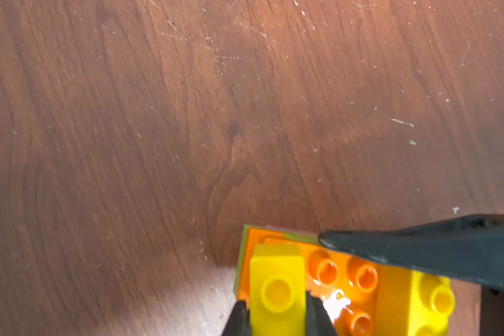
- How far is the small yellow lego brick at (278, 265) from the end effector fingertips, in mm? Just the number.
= 27
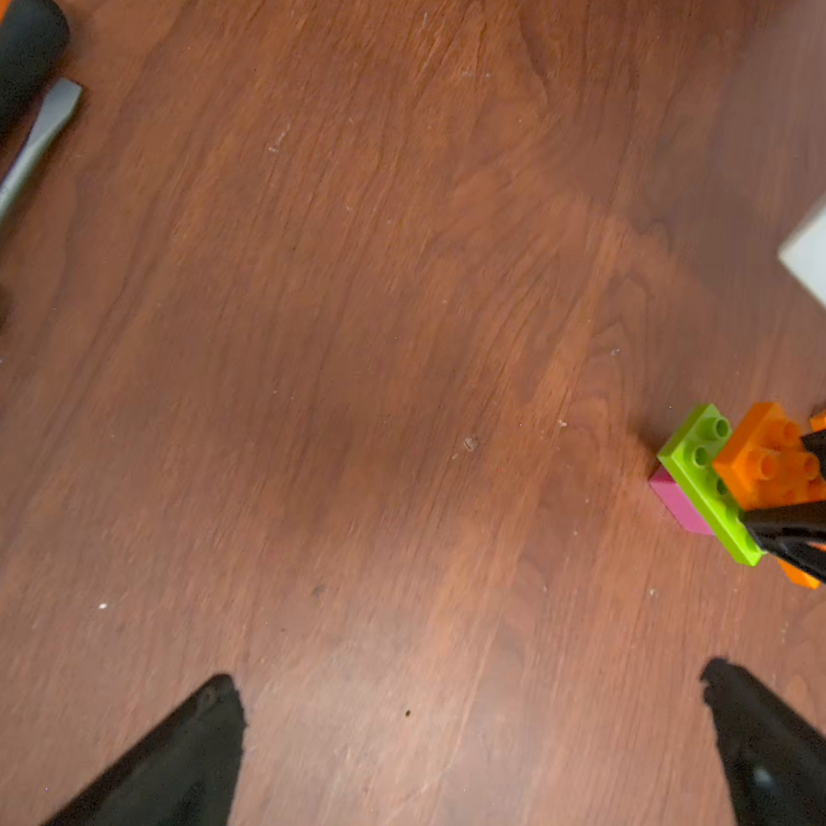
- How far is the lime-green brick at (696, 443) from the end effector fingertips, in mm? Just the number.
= 150
